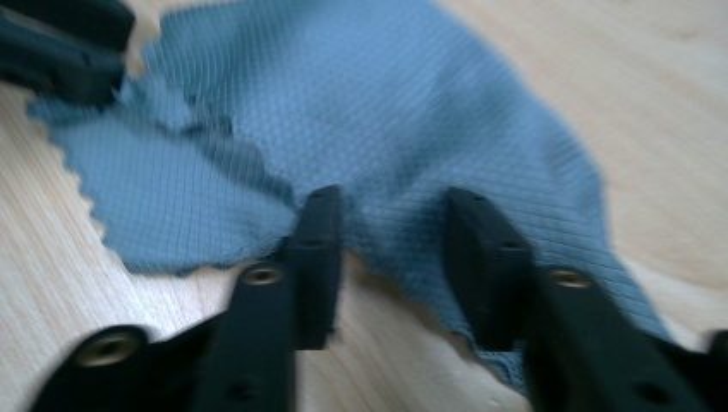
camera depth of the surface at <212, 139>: 12.5 cm
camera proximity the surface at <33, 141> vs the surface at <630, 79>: The surface at <33, 141>
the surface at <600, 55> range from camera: 16.5 cm
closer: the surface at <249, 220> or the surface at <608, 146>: The surface at <249, 220>
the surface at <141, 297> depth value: 11.7 cm
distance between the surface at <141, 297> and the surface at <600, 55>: 20.6 cm
